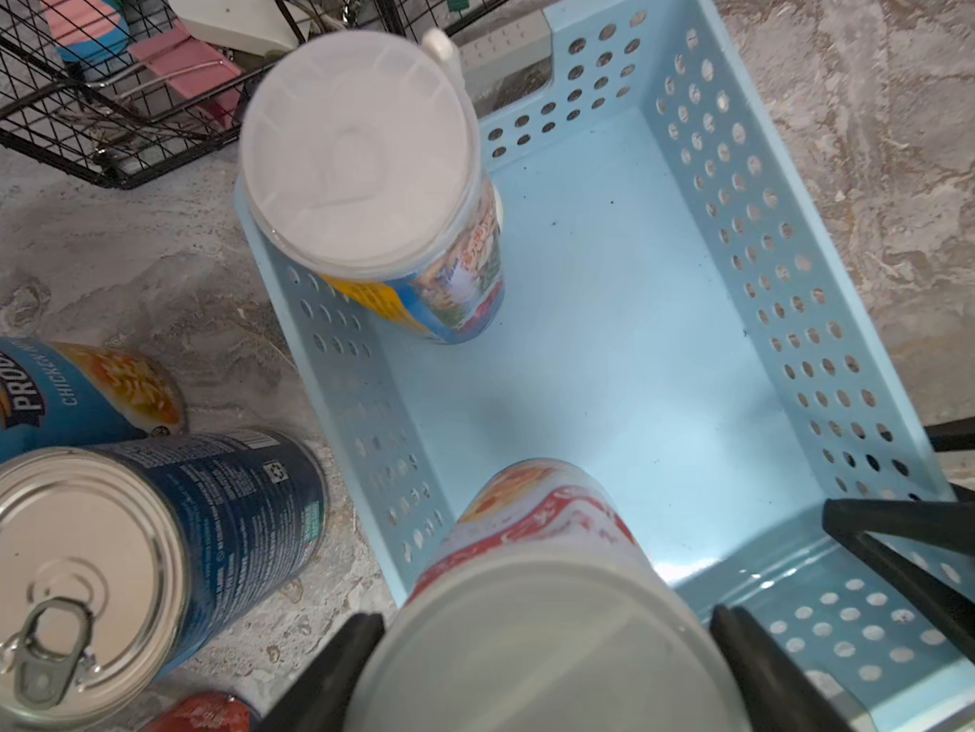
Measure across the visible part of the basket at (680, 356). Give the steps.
Actual size ≈ 20.9 cm
Edges: (371, 545), (861, 304)
Size in the image = sqrt((861 - 371)^2 + (545 - 304)^2) = 546 px
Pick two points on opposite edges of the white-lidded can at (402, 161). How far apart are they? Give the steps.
Actual size ≈ 6.3 cm
Edges: (325, 278), (458, 77)
Size in the image = sqrt((458 - 325)^2 + (278 - 77)^2) = 241 px
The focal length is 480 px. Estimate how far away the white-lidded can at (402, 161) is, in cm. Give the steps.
Depth = focal length * actual size / size in the image = 480 * 6.3 / 241 = 12.5 cm
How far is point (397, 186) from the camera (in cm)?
12.7
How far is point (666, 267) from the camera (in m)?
0.272
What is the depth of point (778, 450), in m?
0.267
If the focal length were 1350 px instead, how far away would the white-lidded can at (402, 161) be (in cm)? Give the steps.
Depth = focal length * actual size / size in the image = 1350 * 6.3 / 241 = 35.3 cm
